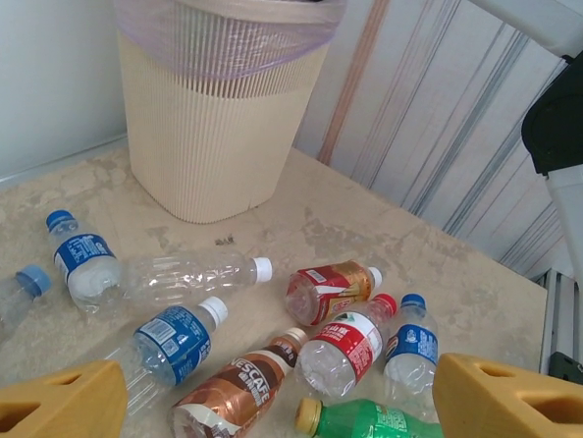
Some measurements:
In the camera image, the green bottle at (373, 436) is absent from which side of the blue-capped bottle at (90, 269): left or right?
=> left
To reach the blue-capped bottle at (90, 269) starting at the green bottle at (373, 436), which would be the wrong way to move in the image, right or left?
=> right
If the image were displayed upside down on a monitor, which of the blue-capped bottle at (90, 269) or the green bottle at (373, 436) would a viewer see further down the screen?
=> the blue-capped bottle
